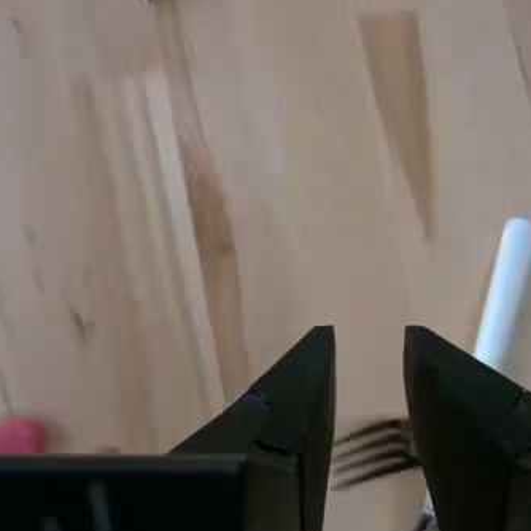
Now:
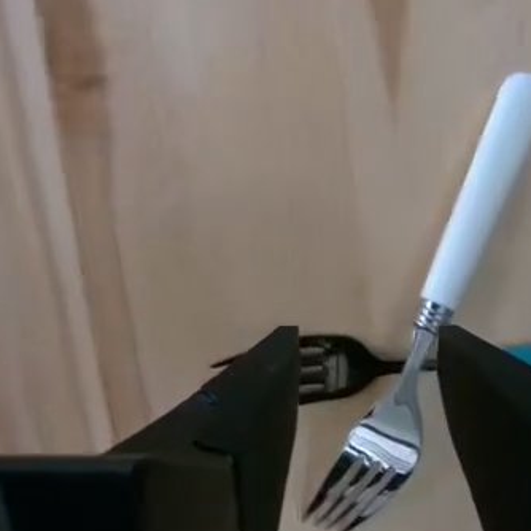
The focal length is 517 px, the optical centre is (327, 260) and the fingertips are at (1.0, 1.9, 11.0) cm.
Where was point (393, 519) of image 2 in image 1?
out of view
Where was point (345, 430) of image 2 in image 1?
[419, 497]
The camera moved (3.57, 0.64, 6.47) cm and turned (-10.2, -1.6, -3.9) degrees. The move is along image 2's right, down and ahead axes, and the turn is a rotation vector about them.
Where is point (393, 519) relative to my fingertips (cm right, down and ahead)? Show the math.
In image 1: out of view, so can't triangulate
Depth ≈ 18.3 cm
Right of the camera = (x - centre x) × depth / focal length = (393 - 327) × 18.3 / 517 = 2.3 cm
Down from the camera = (y - centre y) × depth / focal length = (519 - 260) × 18.3 / 517 = 9.2 cm
From the fingertips = (right, down, depth) - fingertips = (2.3, 9.2, 18.3) - (1.0, 1.9, 11.0) = (1.3, 7.3, 7.3) cm
Between the fingers? no
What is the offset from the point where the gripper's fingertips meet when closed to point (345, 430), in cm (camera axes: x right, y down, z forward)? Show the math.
In image 1: (419, 497)
Lens distortion: small
Without the rotation = (419, 497) rotated by (10.2, 1.6, 3.9) degrees = (415, 400)
Shift in x = 415 - 345 = 70 px
Pixels from centre = 415 - 327 = 88 px
Depth = (focal length × move right - pixels from centre × move ahead) / shift = (517 × 3.57 - 88 × 6.47) / 70 = (1845.69 - 569.36) / 70 = 1276.33 / 70 = 18.2 cm
Right of the camera = (x - centre x) × depth / focal length = (345 - 327) × 18.2 / 517 = 0.6 cm
Down from the camera = (y - centre y) × depth / focal length = (430 - 260) × 18.2 / 517 = 6.0 cm
From the fingertips = (right, down, depth) - fingertips = (0.6, 6.0, 18.2) - (1.0, 1.9, 11.0) = (-0.4, 4.1, 7.2) cm
Between the fingers? no
